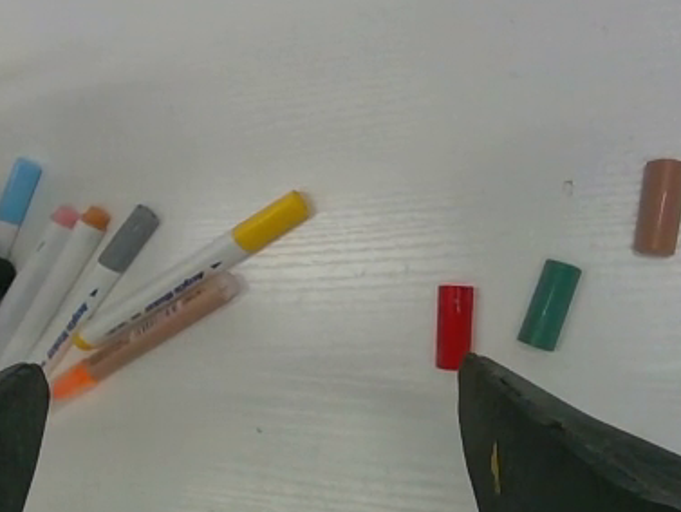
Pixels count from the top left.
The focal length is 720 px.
Estimate the camera's range to the surface at <100, 123>. [meters] Number only. 0.320
Guess how far the yellow cap @ <271, 219> is from the lens. [meters] Number only. 0.282
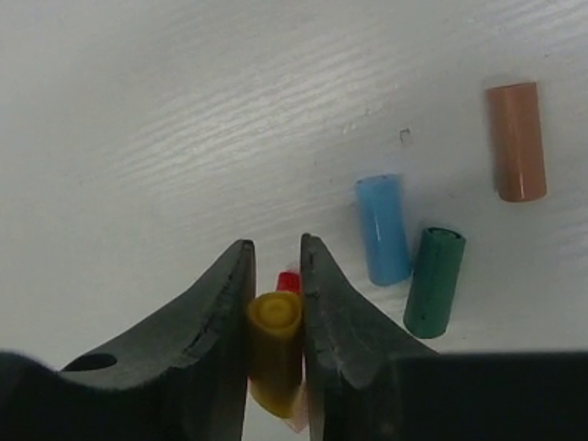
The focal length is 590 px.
Estimate the camera's range to the yellow pen cap @ <274, 339>. [meters] Number only. 0.119
Guess how far the surface at <342, 30> is from the lens. [meters] Number only. 0.165
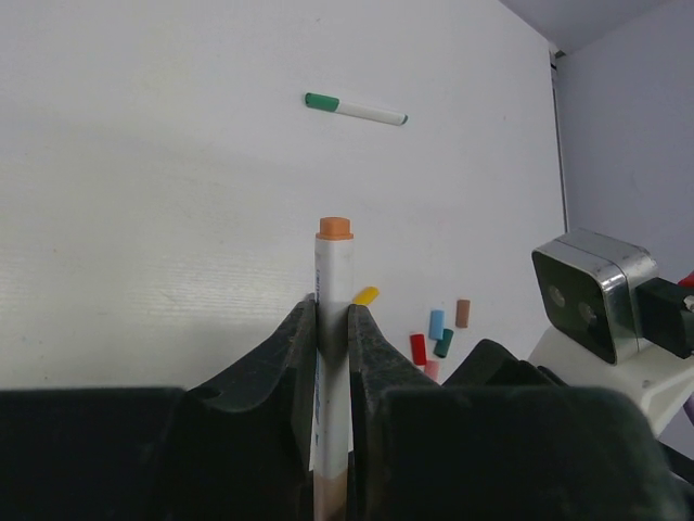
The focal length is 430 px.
Estimate the camera's range to the surface at <521, 104>. [meters] Number only. 0.619
Guess how far the green cap @ <322, 102> is from the lens. [meters] Number only. 0.386
